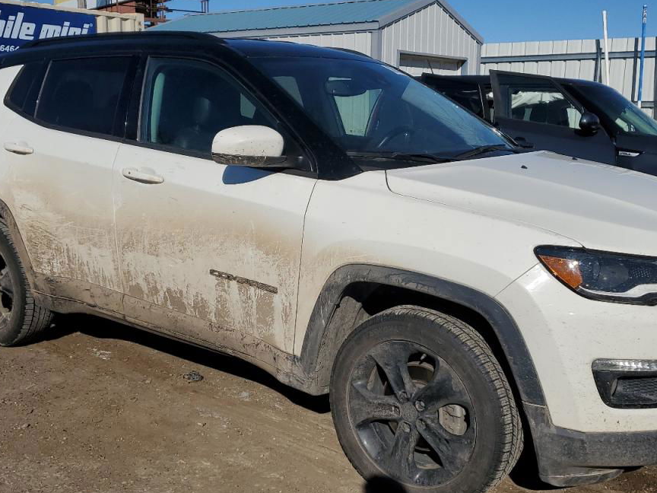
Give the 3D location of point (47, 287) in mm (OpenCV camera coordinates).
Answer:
(-1571, 233, 4305)

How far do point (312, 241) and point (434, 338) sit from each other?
0.65 m

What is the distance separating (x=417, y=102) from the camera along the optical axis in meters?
4.04

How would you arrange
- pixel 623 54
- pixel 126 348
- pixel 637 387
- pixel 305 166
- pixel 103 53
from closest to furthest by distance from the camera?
pixel 637 387 → pixel 305 166 → pixel 103 53 → pixel 126 348 → pixel 623 54

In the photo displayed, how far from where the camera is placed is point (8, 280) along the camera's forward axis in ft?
15.0

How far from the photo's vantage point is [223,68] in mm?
3605

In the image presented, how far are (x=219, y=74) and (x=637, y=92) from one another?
16652 millimetres

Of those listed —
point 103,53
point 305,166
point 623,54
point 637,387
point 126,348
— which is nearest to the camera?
point 637,387

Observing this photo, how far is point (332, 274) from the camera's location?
3.06 m

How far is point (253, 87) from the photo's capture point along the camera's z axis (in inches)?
137

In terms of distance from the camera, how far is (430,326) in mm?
2838

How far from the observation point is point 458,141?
3.79 m

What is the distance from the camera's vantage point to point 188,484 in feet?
10.5

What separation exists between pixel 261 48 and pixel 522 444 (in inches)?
88.4

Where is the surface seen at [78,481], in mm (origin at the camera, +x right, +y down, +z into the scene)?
(-1055, 991, 3214)

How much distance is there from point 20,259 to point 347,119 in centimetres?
210

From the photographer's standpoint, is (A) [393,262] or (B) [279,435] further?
(B) [279,435]

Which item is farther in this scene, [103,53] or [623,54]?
[623,54]

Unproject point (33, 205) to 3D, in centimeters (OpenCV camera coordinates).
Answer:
(-161, -22, 421)

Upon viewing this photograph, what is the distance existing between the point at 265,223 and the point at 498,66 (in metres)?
18.0

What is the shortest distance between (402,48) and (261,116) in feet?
48.7

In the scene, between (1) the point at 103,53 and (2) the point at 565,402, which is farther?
(1) the point at 103,53

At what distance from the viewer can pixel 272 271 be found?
3.24m
